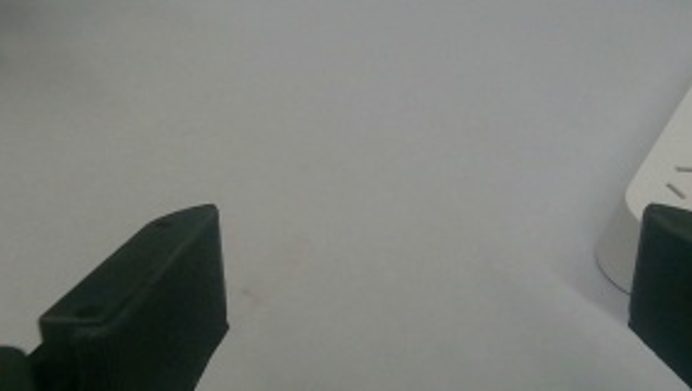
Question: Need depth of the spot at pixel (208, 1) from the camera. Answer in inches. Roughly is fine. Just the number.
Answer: 14

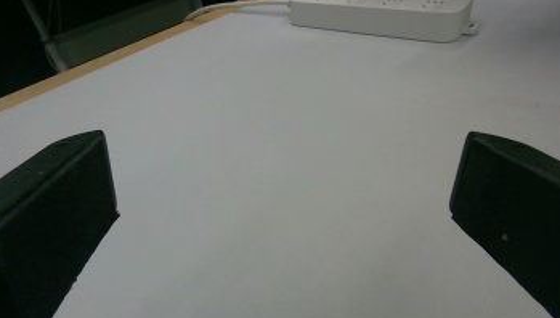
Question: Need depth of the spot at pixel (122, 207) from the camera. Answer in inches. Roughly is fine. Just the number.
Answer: 9

